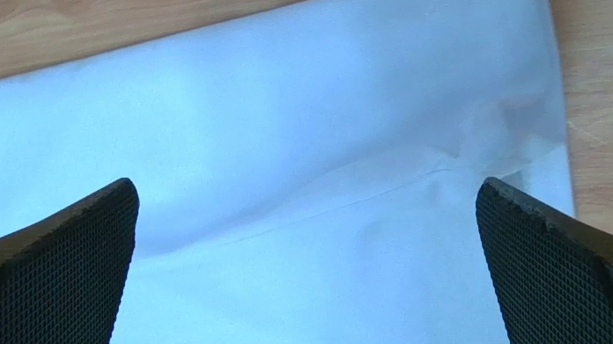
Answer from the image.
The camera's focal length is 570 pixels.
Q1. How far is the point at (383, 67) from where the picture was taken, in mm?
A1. 235 mm

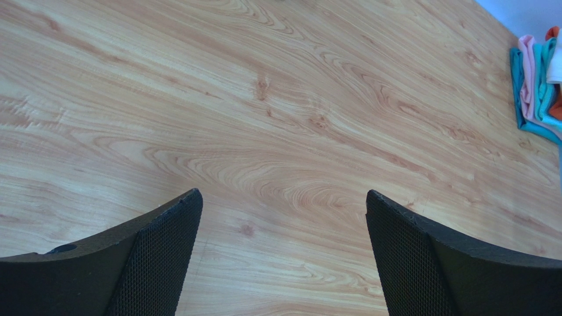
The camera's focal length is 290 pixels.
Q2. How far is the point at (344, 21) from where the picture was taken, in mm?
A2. 435 mm

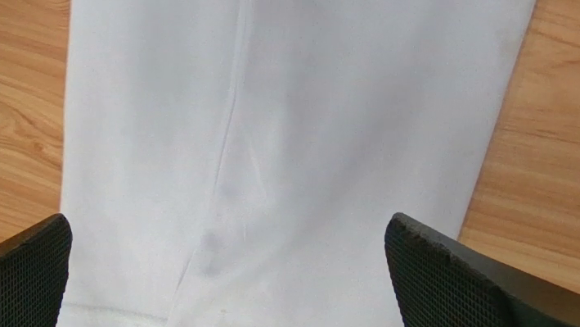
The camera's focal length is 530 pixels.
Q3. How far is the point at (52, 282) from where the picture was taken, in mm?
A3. 131 mm

